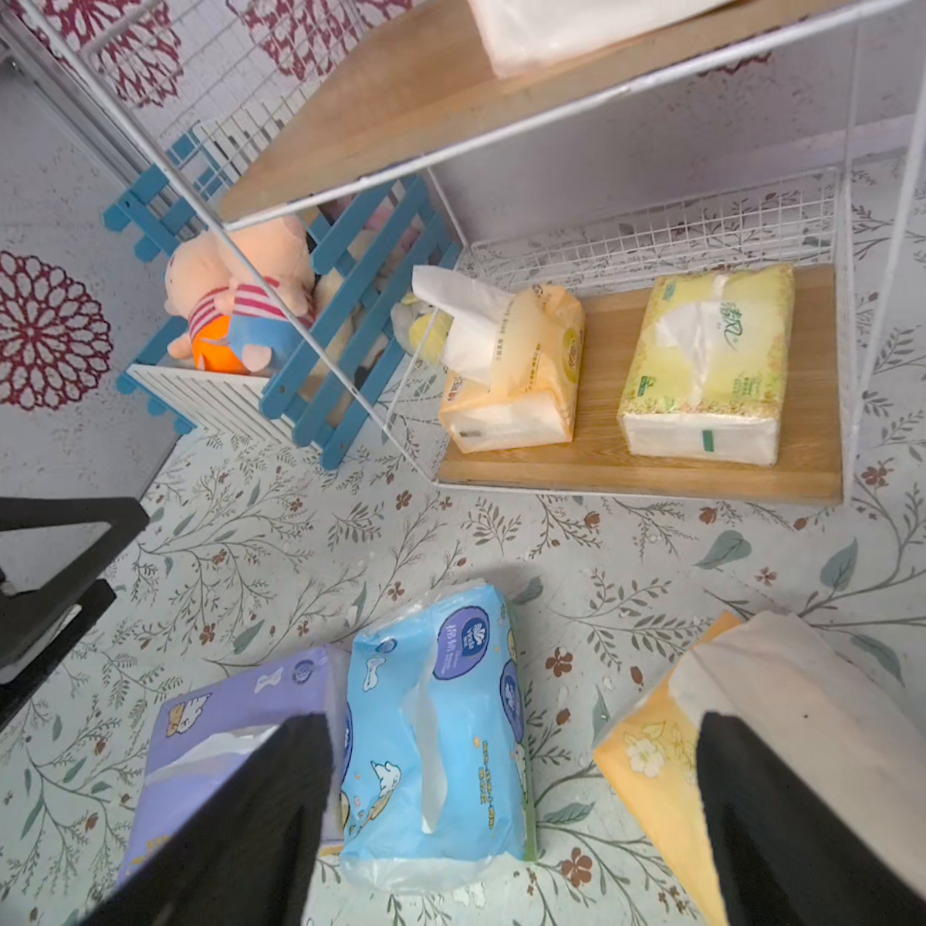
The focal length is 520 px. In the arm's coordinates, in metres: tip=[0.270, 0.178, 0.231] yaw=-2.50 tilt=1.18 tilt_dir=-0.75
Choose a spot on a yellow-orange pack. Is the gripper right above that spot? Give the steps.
Yellow-orange pack: pixel (651, 769)
Going straight down, the gripper lands at: (672, 833)
Offset right in the image: about -0.005 m
Offset up in the image: about 0.021 m
Image right, in the arm's axes = (cos(yaw), sin(yaw)) = (cos(-2.50), sin(-2.50)) = (-0.801, -0.598)
Image up, in the arm's axes = (-sin(yaw), cos(yaw)) = (0.598, -0.801)
Move = offset right * image right + offset up * image up = -0.005 * (-0.801, -0.598) + 0.021 * (0.598, -0.801) = (0.017, -0.014) m
Goal = tip + move = (0.270, 0.178) + (0.017, -0.014) = (0.287, 0.164) m
Distance to move = sqrt(0.017^2 + (-0.014)^2) = 0.022 m
Lined up (within 0.02 m)? 0.022 >= 0.02, so no
